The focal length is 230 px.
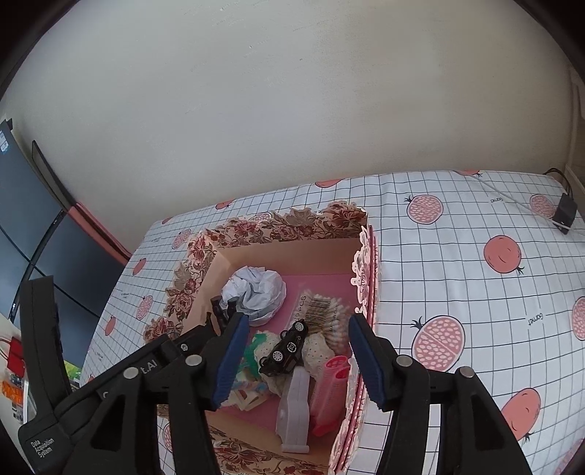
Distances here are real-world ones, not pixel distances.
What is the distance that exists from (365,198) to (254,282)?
0.239 meters

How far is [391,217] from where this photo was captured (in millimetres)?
329

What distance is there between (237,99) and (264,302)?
42.8cm

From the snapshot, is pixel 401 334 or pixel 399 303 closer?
pixel 401 334

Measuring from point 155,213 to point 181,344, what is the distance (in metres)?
0.921

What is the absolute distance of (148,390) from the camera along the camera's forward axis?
0.192 ft

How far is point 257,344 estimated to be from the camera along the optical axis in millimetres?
235

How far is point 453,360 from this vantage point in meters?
0.178

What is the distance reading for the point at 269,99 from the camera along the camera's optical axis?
0.382 meters

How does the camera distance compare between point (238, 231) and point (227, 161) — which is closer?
point (238, 231)

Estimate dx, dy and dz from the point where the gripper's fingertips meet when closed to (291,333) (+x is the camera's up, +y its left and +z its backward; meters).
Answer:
(-0.041, 0.006, -0.091)

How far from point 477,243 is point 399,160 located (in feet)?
0.877

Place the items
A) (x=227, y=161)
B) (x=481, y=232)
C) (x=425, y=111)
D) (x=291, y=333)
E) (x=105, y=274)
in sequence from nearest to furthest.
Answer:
(x=291, y=333), (x=481, y=232), (x=425, y=111), (x=227, y=161), (x=105, y=274)

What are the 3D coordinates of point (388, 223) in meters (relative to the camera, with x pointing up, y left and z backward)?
(0.052, -0.142, -0.323)

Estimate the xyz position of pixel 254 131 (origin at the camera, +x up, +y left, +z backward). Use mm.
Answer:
(289, 96, -453)

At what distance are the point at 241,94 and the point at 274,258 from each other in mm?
370

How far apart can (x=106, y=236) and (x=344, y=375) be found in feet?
5.585

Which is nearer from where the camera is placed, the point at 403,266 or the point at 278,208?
the point at 403,266

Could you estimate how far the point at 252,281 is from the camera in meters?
0.293

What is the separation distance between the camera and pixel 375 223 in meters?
0.332

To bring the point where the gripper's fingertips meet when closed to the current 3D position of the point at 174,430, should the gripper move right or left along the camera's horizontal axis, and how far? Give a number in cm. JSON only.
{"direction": "left", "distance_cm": 3.5}

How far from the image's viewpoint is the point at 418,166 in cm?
41.5

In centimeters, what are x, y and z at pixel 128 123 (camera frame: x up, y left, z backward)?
(42.0, 52.4, -45.9)

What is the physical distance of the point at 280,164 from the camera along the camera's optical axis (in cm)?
51.6

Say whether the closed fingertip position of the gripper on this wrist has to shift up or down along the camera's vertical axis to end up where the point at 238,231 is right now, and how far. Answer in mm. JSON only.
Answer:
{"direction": "up", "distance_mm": 70}

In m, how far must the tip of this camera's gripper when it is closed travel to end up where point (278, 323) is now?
0.165

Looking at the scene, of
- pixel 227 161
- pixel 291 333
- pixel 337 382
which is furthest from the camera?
pixel 227 161
